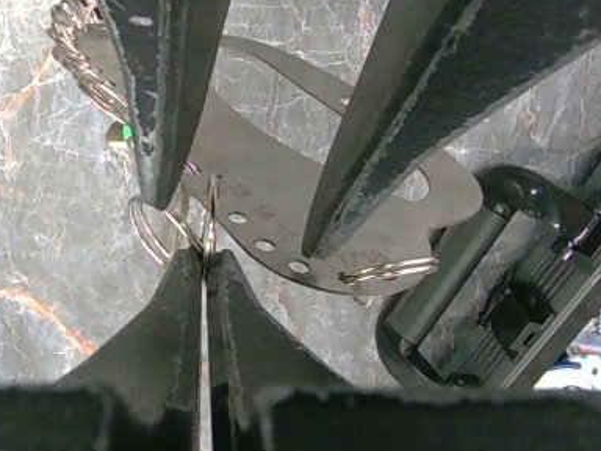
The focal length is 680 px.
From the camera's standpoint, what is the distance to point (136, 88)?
0.090 meters

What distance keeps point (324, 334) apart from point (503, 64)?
0.343 meters

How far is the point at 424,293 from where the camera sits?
1.236 ft

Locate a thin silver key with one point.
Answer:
(210, 204)

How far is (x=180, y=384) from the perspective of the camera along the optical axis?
0.261 ft

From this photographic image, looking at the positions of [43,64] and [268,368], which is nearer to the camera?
[268,368]

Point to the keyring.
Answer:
(263, 188)

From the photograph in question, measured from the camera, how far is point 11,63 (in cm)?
29.2

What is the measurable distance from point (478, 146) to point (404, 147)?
0.916 ft

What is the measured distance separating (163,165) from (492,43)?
0.054 m

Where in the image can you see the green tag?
(125,132)

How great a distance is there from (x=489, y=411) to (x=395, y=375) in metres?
0.368

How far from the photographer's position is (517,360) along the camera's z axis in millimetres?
360

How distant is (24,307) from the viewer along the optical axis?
363 mm

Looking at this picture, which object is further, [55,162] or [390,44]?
[55,162]

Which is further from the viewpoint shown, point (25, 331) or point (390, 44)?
point (25, 331)

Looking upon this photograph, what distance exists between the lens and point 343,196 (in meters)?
0.103

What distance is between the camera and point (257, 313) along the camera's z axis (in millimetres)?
107

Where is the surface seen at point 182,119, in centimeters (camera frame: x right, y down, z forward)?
(-1.8, -1.6, 10.0)

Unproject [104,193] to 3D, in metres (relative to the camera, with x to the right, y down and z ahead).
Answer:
(-0.100, -0.016, 0.334)
